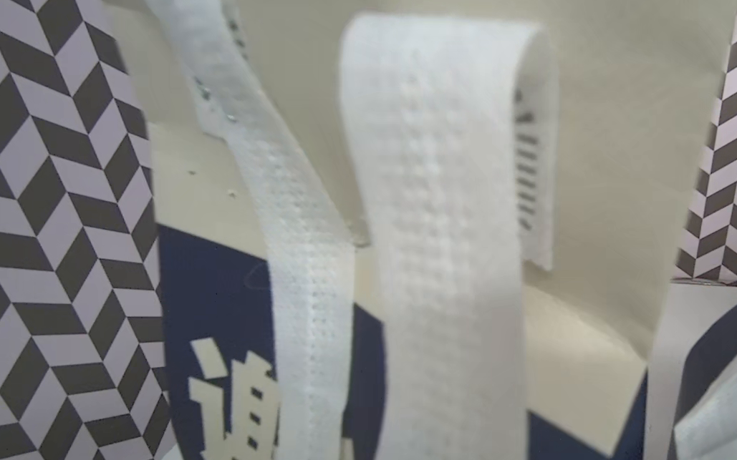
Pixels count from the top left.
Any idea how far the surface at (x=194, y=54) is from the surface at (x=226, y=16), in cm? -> About 0.9 centimeters.
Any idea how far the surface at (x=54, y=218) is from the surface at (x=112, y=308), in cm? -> About 6.6 centimeters.
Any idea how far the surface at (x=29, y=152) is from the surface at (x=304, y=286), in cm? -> About 29.7 centimeters.
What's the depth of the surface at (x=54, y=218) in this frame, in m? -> About 0.346 meters.
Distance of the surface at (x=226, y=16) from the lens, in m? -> About 0.082 meters.
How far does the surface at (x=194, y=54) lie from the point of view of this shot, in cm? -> About 8.7 centimeters.
